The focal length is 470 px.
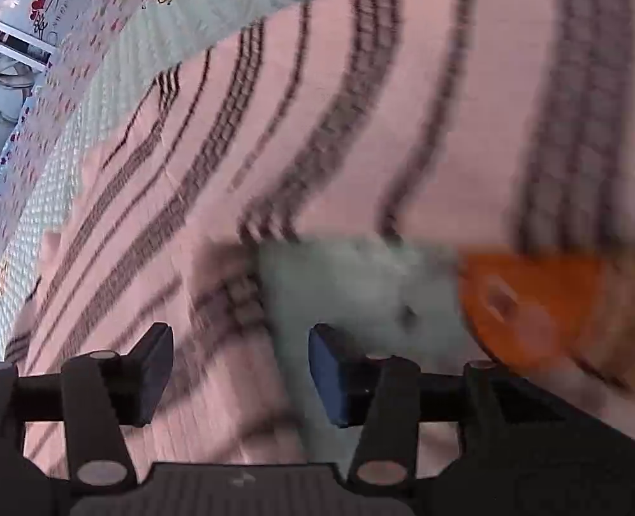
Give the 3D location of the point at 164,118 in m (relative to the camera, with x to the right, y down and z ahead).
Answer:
(-0.104, -0.095, 0.305)

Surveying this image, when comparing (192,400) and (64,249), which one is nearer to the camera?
(192,400)

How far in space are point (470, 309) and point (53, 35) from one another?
238.8 centimetres

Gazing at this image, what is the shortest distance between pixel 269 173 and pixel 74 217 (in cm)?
29.4

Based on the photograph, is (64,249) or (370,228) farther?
(64,249)

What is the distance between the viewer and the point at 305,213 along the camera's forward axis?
16.5cm

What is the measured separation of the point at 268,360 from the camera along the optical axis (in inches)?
6.37

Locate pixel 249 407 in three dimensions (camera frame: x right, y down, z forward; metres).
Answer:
(-0.021, 0.049, 0.150)

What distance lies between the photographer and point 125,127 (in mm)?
370

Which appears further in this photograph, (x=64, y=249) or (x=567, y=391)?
(x=64, y=249)

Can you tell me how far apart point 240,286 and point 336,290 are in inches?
1.76

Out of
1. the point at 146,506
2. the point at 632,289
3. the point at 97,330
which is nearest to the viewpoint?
the point at 146,506

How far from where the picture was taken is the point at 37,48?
1848mm

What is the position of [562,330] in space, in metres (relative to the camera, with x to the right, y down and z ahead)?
(0.060, 0.018, 0.104)

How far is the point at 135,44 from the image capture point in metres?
0.466

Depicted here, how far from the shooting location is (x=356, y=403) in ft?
0.312

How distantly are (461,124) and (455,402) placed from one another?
8.0cm

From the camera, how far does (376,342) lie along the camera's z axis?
0.141 metres

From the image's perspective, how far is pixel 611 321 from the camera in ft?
0.314

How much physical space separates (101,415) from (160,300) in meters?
0.171

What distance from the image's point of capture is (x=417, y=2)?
156 millimetres

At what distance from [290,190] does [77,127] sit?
0.502 m

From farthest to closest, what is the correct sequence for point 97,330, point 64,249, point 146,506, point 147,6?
point 147,6 > point 64,249 > point 97,330 > point 146,506
